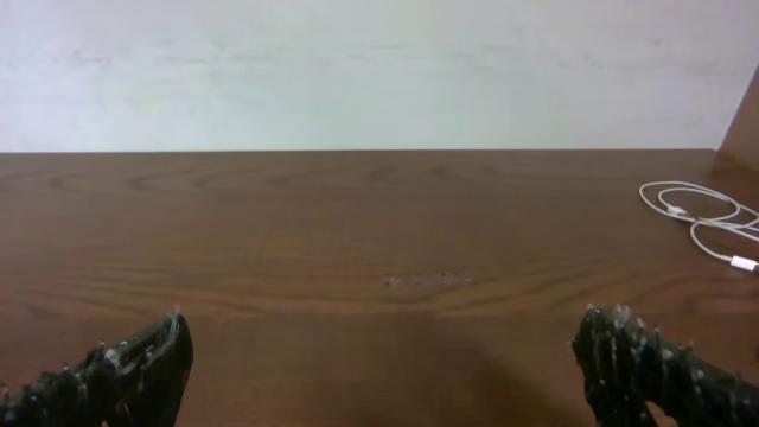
the faint pale scuff at pixel [423, 281] horizontal side vs hand ... Right.
the faint pale scuff at pixel [423, 281] depth along approach from fingertips ... 8.9 inches.
